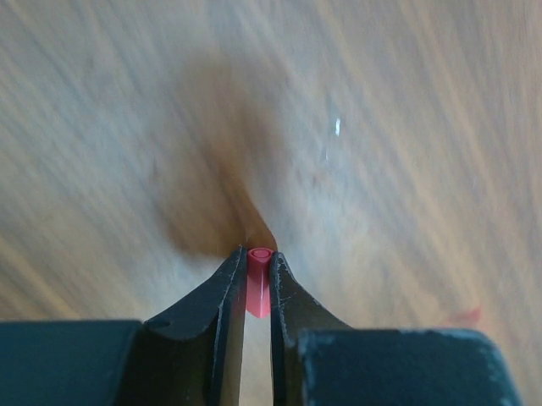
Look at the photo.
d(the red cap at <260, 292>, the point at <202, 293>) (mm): 56
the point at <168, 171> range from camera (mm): 133
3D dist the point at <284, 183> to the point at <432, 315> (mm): 115
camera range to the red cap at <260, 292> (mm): 148
